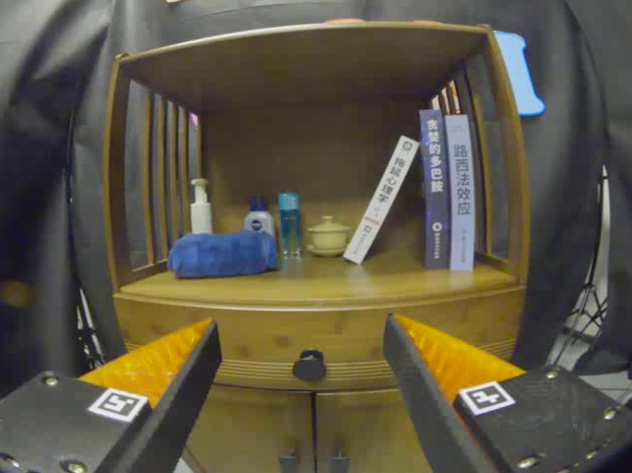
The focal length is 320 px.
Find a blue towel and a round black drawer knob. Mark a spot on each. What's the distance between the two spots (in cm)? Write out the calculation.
Blue towel: at (240, 253), depth: about 47.1 cm
Round black drawer knob: at (310, 368), depth: about 29.4 cm
Gap across the image: about 15.0 cm
Depth gap = 47.1 - 29.4 = 17.7 cm
Distance = sqrt(gap across the image^2 + depth gap^2) = sqrt(15.0^2 + 17.7^2) = 23.2 cm
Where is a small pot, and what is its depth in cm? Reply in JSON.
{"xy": [328, 233], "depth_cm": 59.1}
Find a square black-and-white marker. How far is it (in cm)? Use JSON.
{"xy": [485, 397], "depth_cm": 6.1}
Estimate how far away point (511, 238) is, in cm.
34.5
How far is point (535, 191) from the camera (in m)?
0.71
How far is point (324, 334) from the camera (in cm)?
33.1
